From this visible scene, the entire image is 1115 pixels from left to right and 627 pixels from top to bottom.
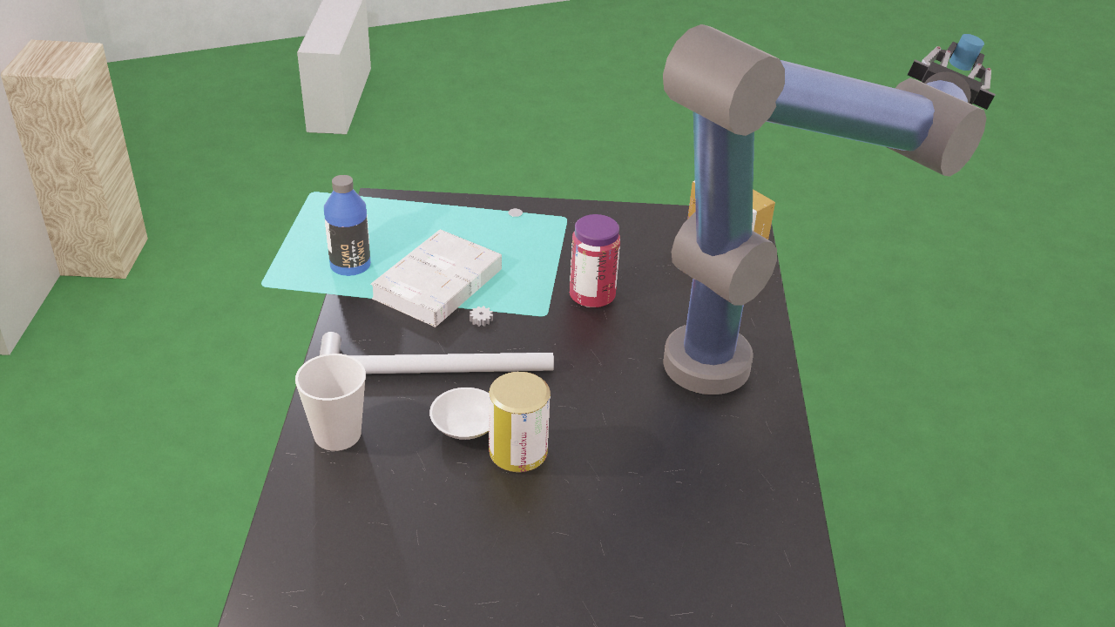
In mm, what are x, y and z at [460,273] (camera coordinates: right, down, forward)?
(-145, -60, 1700)

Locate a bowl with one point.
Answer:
(462, 413)

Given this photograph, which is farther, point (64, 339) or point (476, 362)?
point (64, 339)

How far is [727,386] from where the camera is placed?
1544mm

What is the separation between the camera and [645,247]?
1.816m

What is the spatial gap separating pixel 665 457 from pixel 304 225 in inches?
28.93

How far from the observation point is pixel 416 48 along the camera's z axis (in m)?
4.001

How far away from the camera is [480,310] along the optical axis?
5.449ft

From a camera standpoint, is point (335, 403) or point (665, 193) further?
point (665, 193)

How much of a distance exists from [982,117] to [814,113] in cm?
25.9

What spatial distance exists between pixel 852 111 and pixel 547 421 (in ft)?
1.701

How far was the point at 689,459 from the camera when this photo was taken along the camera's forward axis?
1.458 m

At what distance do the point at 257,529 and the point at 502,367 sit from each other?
1.299 ft

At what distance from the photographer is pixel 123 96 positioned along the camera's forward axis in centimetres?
366.2

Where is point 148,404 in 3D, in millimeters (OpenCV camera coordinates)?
(-922, 205, 2574)

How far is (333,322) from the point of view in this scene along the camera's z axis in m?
1.644

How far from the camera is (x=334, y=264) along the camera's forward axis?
67.94 inches

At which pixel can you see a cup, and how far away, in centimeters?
[337,414], 139.7 centimeters

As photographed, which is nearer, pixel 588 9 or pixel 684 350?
pixel 684 350
